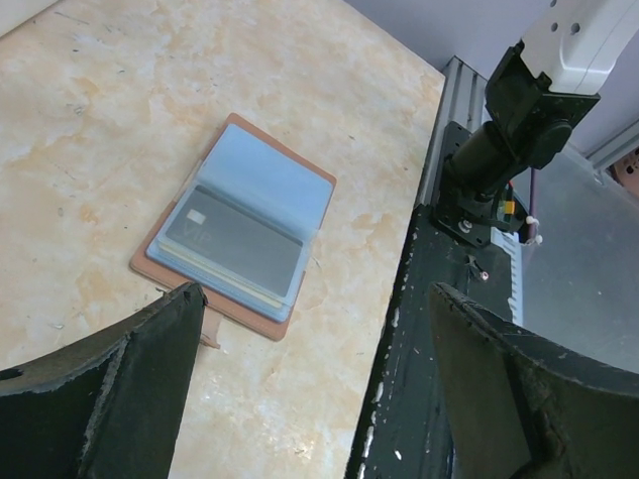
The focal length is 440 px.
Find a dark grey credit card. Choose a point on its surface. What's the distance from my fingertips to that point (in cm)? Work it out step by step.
Where the fingertips would meet: pixel (314, 293), depth ≈ 14.9 cm
Dark grey credit card: pixel (219, 231), depth ≈ 28.7 cm
Ahead = object depth - fingertip depth = 28.7 - 14.9 = 13.8 cm
Right of the fingertips ≈ -6.2 cm
Down from the fingertips ≈ -2.3 cm
Total distance = sqrt(ahead^2 + right^2 + down^2) = sqrt(13.8^2 + (-6.2)^2 + (-2.3)^2) = 15.3 cm
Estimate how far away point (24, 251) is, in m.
0.233
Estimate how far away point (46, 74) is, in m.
0.304
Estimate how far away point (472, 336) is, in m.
0.106
